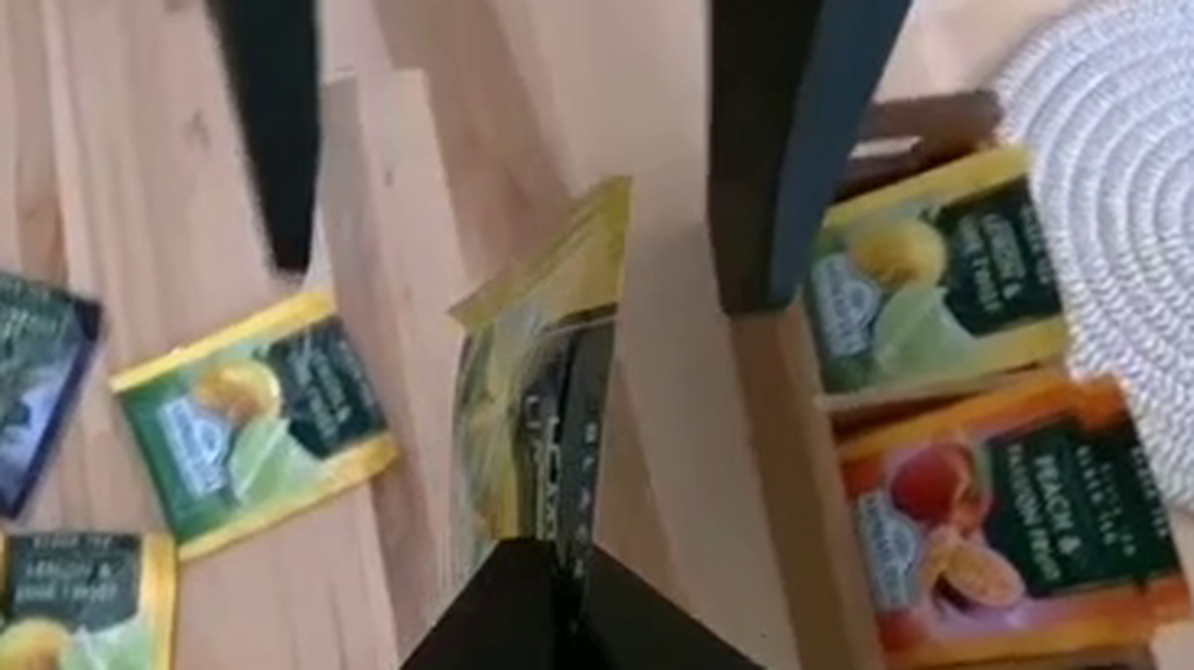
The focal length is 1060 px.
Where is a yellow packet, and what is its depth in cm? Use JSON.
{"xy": [252, 408], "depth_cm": 33.9}
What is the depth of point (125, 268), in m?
0.36
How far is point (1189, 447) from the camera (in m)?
0.33
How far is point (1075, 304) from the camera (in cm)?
34.6
